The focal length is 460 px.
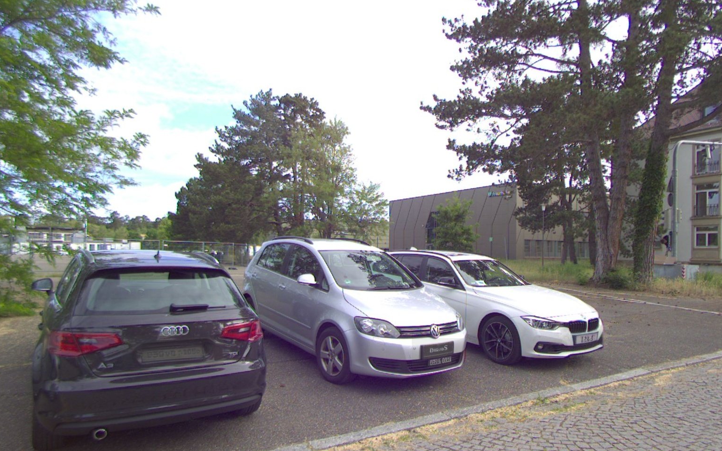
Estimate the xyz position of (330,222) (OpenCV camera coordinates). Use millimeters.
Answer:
(-3102, -303, 46755)

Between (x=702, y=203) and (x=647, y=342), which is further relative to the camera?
(x=702, y=203)

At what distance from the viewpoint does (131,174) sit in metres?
13.6

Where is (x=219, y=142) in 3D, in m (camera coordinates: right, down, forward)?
(-15.07, -8.53, 49.75)

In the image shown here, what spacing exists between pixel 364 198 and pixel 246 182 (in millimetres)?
11828

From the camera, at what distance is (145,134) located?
10874mm

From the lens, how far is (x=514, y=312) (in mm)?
6157

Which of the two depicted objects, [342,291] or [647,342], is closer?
[342,291]

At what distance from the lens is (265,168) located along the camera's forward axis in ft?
157

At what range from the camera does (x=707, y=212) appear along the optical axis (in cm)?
3981

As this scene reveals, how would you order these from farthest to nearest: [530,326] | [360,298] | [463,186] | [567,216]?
[463,186] → [567,216] → [530,326] → [360,298]

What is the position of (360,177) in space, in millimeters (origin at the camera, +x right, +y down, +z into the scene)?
(-52, -4414, 44862)

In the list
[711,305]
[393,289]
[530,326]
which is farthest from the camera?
[711,305]

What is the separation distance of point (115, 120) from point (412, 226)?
67640 millimetres

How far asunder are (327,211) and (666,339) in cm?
4207

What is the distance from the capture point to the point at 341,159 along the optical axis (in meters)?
43.3

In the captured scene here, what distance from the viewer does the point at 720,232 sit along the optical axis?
38964 mm

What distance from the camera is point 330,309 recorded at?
531cm

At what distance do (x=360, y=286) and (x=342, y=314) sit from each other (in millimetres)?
383

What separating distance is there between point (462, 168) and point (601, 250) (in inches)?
258

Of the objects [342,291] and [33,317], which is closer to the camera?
[342,291]

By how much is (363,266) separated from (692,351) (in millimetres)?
5368

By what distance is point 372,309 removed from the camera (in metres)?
5.00
